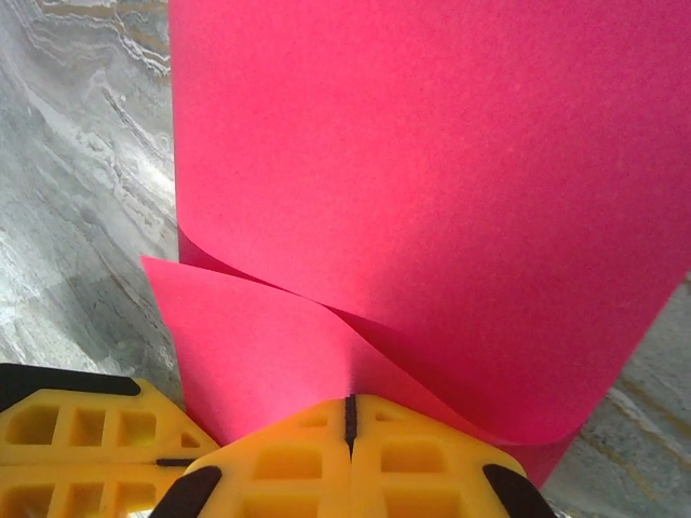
Checking pixel (226, 226) against pixel (660, 60), the farther from the camera turns out to be pixel (226, 226).
From the lens, pixel (184, 142) is about 9.6 cm away.
Between pixel (272, 53) and pixel (163, 276), the one that comes first in depth is pixel (272, 53).
Measured from the camera, the farther of pixel (72, 418) and pixel (375, 376) is pixel (72, 418).
Pixel (184, 142) and pixel (660, 60) sit about 8.8 cm from each other.
